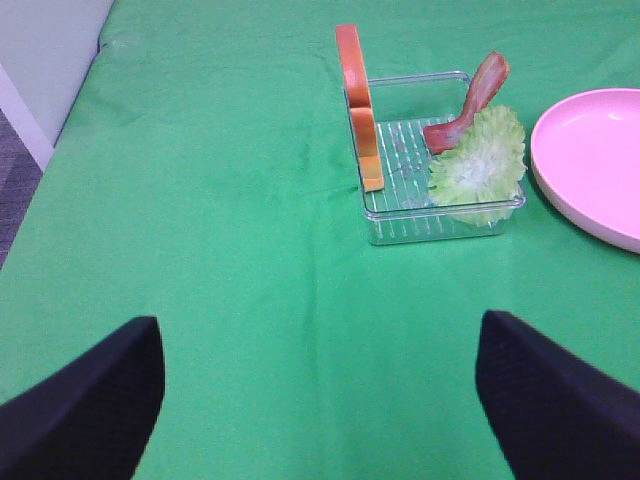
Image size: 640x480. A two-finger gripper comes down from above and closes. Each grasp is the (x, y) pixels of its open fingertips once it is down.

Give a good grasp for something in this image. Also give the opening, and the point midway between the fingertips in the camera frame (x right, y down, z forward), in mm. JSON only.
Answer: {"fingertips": [[329, 94], [384, 100]], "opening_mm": 50, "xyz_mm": [34, -107, 434]}

